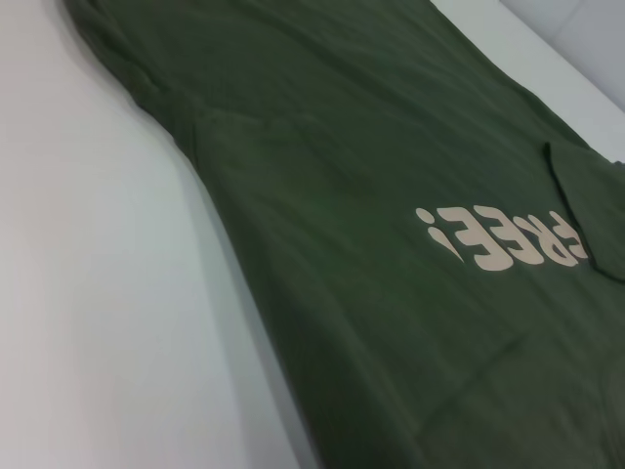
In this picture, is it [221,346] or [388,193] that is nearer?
[221,346]

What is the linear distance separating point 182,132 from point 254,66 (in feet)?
0.41

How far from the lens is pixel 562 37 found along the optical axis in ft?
3.17

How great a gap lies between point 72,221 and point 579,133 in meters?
0.60

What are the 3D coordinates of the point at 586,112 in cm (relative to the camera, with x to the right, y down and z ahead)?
(35.4, -15.9, 75.9)

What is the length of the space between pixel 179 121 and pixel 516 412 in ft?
0.70

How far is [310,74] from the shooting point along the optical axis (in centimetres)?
43.7

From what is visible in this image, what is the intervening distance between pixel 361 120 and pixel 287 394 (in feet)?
0.81

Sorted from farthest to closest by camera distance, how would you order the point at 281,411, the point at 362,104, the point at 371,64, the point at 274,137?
1. the point at 371,64
2. the point at 362,104
3. the point at 274,137
4. the point at 281,411

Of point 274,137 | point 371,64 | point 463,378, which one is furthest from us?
point 371,64

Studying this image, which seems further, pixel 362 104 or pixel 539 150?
pixel 539 150

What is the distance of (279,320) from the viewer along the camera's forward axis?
0.797 feet

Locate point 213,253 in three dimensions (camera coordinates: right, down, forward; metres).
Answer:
(-0.040, 0.006, 0.258)

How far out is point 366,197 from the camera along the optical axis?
34.8 centimetres

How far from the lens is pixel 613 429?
0.979 feet

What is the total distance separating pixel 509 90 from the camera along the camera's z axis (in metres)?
0.65

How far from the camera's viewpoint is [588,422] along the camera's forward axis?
0.960 feet

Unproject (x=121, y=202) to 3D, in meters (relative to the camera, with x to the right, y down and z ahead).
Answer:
(-0.078, -0.015, 0.254)

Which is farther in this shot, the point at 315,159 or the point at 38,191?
the point at 315,159

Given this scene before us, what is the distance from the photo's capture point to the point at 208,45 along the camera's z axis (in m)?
0.40

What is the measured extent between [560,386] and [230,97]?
9.50 inches

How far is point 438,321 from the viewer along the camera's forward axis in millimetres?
291

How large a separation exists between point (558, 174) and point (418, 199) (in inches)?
8.20
